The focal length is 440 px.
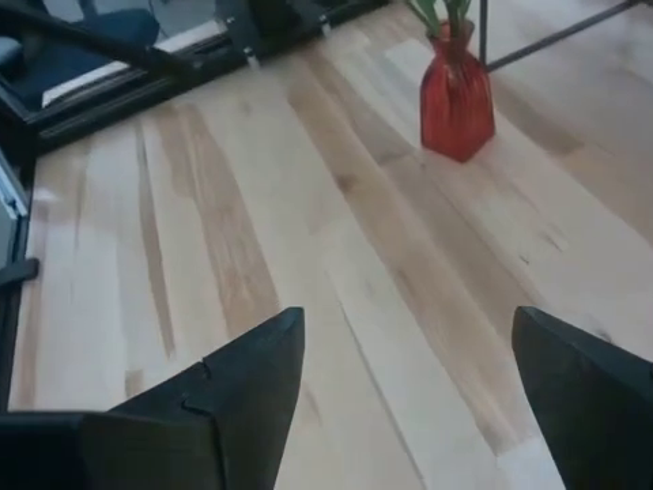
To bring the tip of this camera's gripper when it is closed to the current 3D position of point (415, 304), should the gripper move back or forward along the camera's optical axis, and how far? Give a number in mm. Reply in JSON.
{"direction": "forward", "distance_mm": 213}

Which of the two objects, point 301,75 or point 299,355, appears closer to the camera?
point 299,355

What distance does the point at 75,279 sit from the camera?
44.1cm

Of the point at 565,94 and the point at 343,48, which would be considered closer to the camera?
the point at 565,94

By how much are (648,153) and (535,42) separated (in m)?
0.197

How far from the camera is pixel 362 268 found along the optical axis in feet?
1.161

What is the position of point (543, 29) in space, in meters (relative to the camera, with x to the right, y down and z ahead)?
(0.246, -0.245, 0.477)

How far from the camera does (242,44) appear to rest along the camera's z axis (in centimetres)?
58.9

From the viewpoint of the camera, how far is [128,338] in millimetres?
379

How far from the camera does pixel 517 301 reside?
299 mm

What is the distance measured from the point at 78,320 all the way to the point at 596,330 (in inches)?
16.37

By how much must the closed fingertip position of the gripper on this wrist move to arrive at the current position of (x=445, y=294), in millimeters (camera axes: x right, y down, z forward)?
(67, 18, 211)

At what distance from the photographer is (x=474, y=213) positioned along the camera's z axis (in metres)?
0.355

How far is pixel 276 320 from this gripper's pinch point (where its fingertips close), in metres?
0.033

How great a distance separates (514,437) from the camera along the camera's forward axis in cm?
25.0

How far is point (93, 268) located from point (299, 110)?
0.268 meters

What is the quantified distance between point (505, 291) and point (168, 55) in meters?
0.501

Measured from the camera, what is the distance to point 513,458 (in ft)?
0.802

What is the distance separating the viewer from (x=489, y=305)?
11.95 inches

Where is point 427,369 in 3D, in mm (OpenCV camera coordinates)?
(68, 83, 290)

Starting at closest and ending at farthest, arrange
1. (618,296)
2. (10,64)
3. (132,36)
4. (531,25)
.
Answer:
1. (618,296)
2. (531,25)
3. (10,64)
4. (132,36)

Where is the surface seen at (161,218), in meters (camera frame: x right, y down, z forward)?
(-0.164, -0.027, 0.461)

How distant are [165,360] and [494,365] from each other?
0.247 meters

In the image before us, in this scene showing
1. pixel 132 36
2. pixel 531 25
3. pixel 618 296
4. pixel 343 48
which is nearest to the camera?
pixel 618 296

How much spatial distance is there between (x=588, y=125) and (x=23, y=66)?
4.813 feet

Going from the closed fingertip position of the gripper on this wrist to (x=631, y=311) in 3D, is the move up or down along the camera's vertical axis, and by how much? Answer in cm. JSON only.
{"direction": "down", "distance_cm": 2.5}

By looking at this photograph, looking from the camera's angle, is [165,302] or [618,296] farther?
[165,302]
